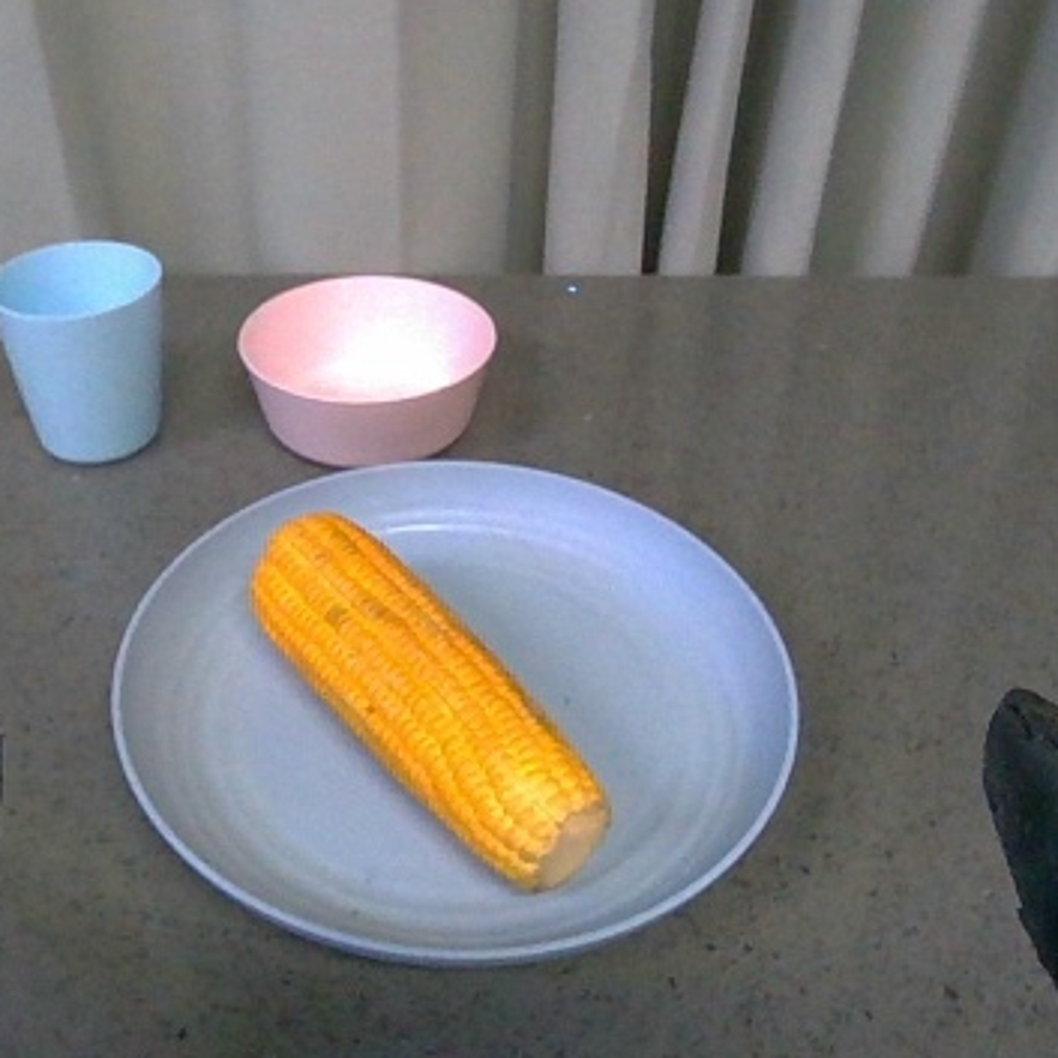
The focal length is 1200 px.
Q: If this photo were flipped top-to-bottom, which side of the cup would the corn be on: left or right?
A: right
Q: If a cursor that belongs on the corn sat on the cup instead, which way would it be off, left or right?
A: left
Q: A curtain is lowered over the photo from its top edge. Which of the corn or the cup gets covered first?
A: the cup
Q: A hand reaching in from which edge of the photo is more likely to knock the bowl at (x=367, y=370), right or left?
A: left
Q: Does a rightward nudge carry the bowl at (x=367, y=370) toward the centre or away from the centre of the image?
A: toward the centre
